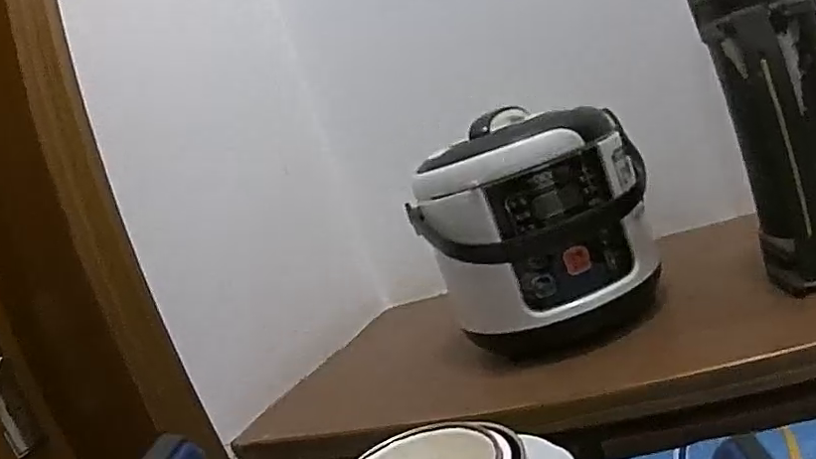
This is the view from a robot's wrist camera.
1. Treating the picture as a map oriented with south at the top, which is further south: the rice cooker or the tall black flask?
the tall black flask
2. Trimming the picture from its left side, which would disappear sooner: the rice cooker or the tall black flask?
the rice cooker
3. Cutting the photo along a vertical line between the rice cooker and the tall black flask, which half, right or left, would the tall black flask end up in?
right
